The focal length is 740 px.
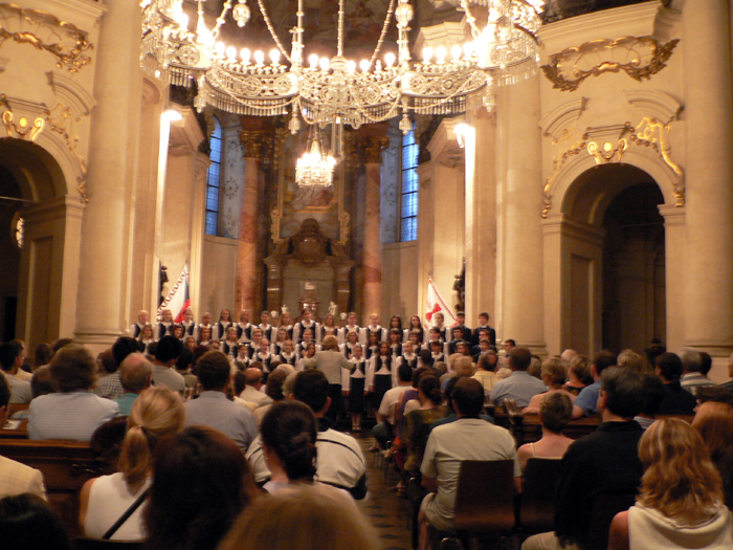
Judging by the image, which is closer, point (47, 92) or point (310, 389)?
point (310, 389)

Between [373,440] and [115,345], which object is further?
[373,440]

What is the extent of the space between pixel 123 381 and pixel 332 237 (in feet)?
64.9

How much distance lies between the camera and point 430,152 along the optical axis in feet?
70.3

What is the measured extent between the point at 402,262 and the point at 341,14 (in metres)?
14.9

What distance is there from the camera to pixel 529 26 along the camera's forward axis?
8.14 meters

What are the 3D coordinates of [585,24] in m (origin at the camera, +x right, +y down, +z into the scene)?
(3.47, -3.96, 11.70)

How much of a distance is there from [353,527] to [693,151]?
35.9ft

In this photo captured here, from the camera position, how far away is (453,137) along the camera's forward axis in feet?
58.9

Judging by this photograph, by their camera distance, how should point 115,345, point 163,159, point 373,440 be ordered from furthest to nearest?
point 163,159, point 373,440, point 115,345

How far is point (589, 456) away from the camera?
10.9 ft

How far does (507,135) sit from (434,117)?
27.8 feet

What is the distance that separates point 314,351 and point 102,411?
8.65m

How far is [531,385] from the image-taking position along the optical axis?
6391 millimetres

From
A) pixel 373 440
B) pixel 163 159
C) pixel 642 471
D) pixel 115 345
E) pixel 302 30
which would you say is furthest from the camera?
pixel 163 159

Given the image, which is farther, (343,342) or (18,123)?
(343,342)

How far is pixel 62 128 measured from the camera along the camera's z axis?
11.4m

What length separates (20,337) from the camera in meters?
12.0

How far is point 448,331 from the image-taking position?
44.3 feet

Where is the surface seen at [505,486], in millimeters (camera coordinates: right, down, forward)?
(772, 1177, 4113)

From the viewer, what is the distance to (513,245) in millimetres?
12500

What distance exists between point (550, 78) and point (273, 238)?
506 inches

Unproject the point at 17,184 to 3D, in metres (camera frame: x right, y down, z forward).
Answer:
(-7.12, -1.84, 15.08)
